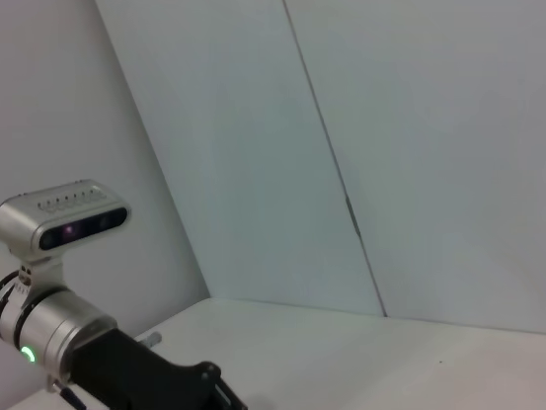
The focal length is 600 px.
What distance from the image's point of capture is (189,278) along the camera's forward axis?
42.38 inches

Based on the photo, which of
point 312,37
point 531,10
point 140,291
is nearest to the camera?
point 531,10

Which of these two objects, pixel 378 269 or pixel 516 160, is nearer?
pixel 516 160

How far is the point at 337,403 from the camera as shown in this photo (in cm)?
60.4

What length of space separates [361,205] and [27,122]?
0.521 metres

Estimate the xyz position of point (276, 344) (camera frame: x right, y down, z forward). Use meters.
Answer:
(0.005, 0.182, 0.777)

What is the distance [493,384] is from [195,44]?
0.561 m

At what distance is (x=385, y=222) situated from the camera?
0.703 meters

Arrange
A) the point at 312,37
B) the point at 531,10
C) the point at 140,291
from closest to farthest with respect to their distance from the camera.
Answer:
1. the point at 531,10
2. the point at 312,37
3. the point at 140,291

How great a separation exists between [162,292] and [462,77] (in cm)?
65.8

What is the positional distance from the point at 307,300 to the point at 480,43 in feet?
1.495

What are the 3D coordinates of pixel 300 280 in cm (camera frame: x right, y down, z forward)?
(4.0, 10.9, 86.2)

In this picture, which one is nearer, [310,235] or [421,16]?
[421,16]

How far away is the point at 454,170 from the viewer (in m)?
0.610

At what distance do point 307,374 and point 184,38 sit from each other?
1.572ft

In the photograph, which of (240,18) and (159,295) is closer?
(240,18)

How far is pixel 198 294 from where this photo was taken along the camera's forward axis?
1.095 meters

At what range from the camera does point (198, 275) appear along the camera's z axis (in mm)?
1097

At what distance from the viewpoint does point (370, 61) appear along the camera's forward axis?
635 mm

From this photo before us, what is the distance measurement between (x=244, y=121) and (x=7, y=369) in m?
0.496

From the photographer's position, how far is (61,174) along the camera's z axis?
934 mm

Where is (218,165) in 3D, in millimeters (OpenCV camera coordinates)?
(-81, -59, 892)

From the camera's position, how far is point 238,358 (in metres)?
0.775
